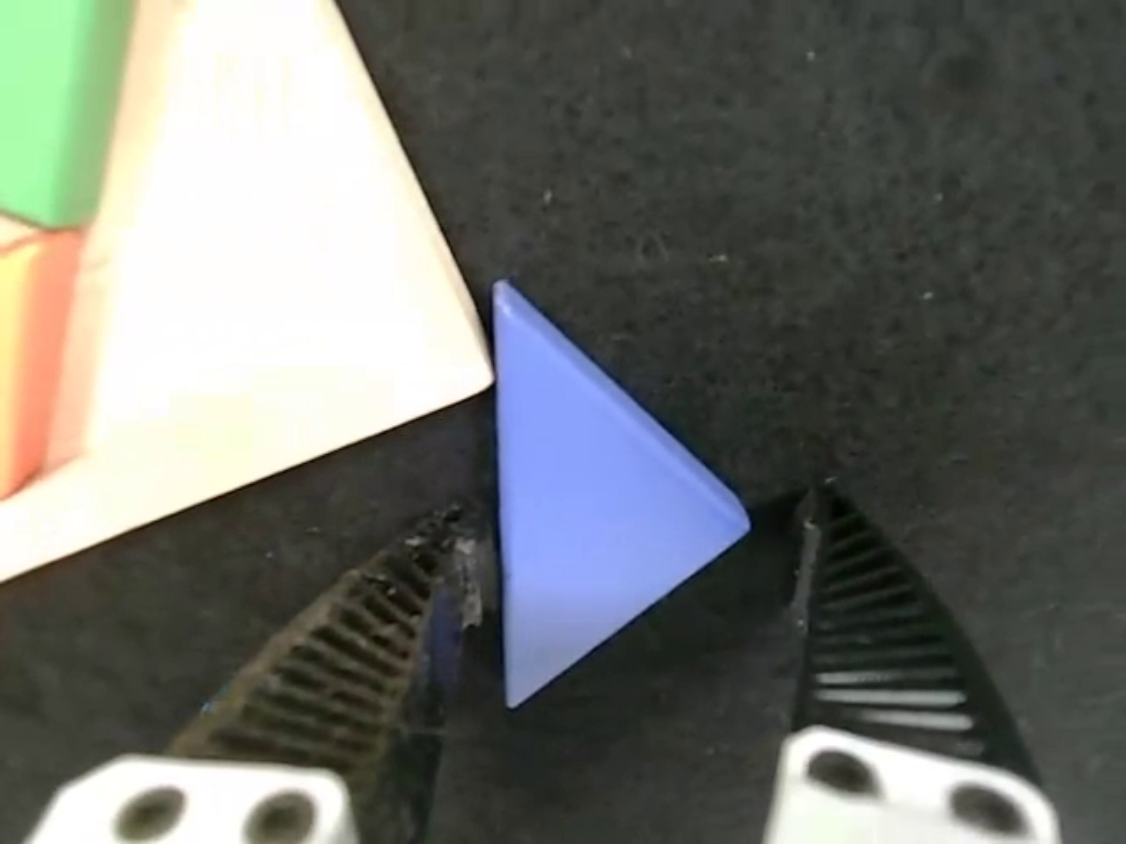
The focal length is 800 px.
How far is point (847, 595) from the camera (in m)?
0.099
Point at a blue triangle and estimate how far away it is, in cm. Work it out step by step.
Pixel: (611, 514)
Opposite edges: (501, 494), (726, 487)
Apparent size = √((726 - 501)² + (494 - 487)²) = 225 px
Real size ≈ 3.3 cm
Distance = focal length × real size / apparent size = 800 × 3.3 / 225 = 11.7 cm
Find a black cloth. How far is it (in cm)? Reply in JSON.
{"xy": [822, 220], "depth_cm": 10.6}
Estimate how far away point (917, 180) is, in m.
0.105
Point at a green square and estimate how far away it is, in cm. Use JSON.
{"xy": [64, 48], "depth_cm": 8.5}
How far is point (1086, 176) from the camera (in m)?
0.106
